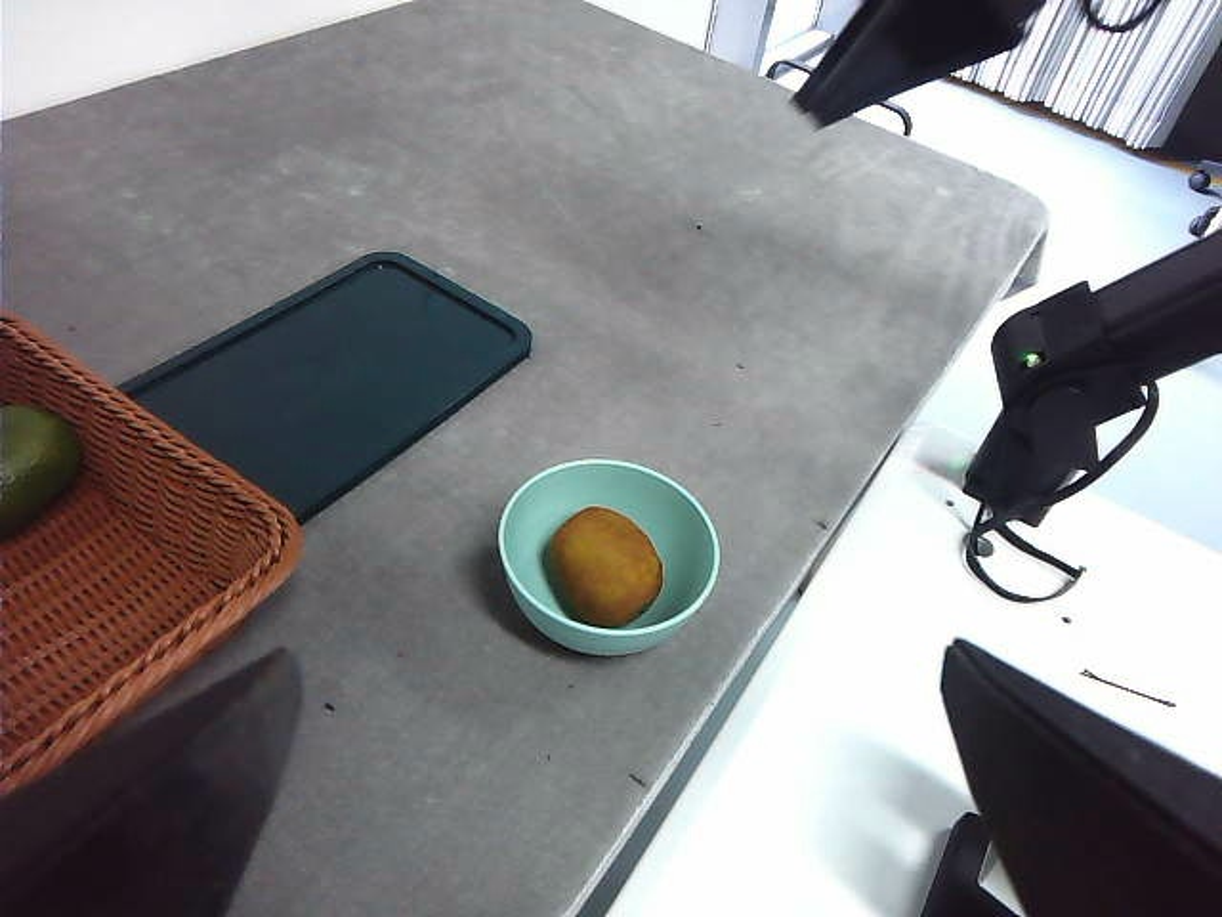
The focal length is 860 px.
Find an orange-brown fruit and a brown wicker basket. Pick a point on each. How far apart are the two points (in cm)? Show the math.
Orange-brown fruit: pixel (606, 566), depth: about 46.6 cm
Brown wicker basket: pixel (115, 554), depth: about 46.4 cm
Difference in the image plane: about 26.1 cm
Depth difference = 46.6 - 46.4 = 0.2 cm
Straight-line distance = sqrt(difference in the image plane^2 + depth difference^2) = sqrt(26.1^2 + 0.2^2) = 26.1 cm
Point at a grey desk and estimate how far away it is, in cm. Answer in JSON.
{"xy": [764, 287], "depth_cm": 75.0}
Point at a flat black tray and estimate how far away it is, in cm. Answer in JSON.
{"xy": [327, 373], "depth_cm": 59.2}
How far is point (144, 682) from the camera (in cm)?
36.8
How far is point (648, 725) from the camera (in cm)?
45.2
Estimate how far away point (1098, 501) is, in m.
0.613
